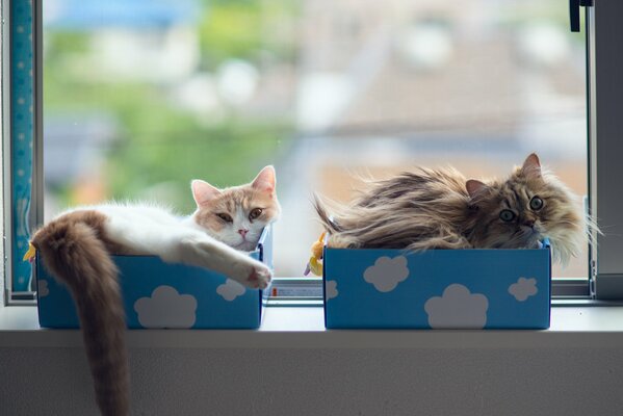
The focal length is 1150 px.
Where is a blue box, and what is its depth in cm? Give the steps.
Position in the image: (165, 295)
Edge pixels: (39, 300), (267, 291)
Size in pixels = √((267 - 39)² + (300 - 291)²) = 228 px
Physical size ≈ 36.0 cm
Distance from the camera = focal length · physical size / size in pixels = 1150 · 36.0 / 228 = 181.6 cm
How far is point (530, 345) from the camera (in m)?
1.790
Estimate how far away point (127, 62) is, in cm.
210.9
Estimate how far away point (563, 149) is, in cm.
208.7
